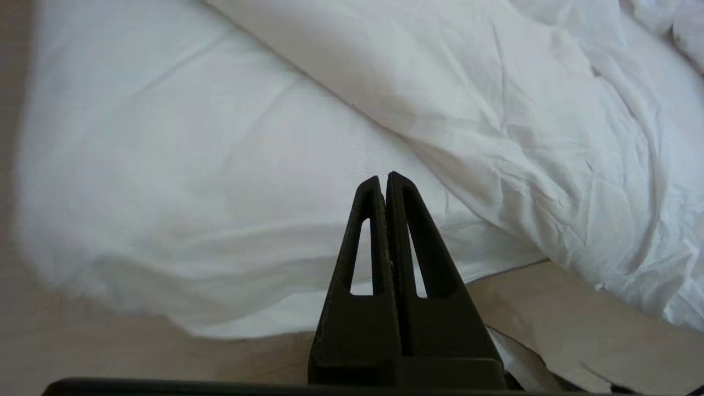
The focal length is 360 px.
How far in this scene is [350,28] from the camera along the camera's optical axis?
13.61 inches

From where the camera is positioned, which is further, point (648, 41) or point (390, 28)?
point (648, 41)

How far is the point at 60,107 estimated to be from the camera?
0.33 metres

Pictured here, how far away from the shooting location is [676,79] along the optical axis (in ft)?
1.75

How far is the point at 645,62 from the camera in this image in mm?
535

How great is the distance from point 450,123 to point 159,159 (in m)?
0.28

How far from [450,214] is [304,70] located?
0.23 metres

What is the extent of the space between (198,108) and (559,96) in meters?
0.36

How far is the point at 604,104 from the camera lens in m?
0.38

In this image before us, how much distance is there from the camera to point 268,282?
402 mm

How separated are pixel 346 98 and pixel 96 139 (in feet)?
0.79

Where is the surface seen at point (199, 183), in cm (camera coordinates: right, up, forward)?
(-14.2, 1.9, 33.1)

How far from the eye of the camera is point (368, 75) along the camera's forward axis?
1.160 feet

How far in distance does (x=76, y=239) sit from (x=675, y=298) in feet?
2.29

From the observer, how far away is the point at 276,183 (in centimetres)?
34.9

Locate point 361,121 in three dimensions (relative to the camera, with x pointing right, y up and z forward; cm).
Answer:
(1.0, 8.9, 39.0)

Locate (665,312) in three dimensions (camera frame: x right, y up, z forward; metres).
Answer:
(0.432, -0.150, 0.490)

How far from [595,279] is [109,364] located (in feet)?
2.82

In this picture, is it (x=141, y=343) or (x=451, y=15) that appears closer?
(x=451, y=15)

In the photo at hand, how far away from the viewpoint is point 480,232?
0.47 m

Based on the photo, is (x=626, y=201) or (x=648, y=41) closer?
(x=626, y=201)
